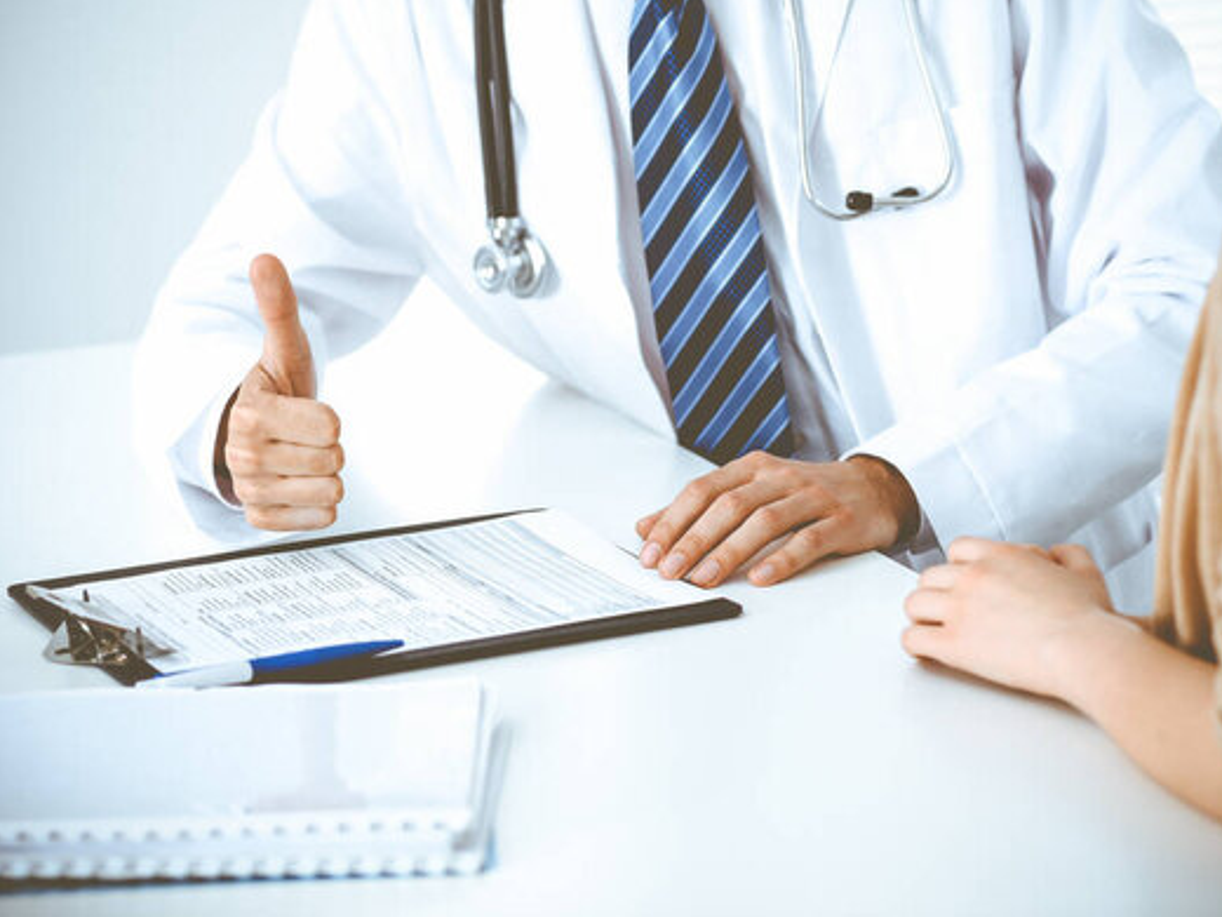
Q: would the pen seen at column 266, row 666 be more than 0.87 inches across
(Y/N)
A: N.
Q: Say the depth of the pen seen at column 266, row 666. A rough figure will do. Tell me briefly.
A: Depth: 40 inches.
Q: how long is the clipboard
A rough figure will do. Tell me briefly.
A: I make the clipboard about 13 inches.
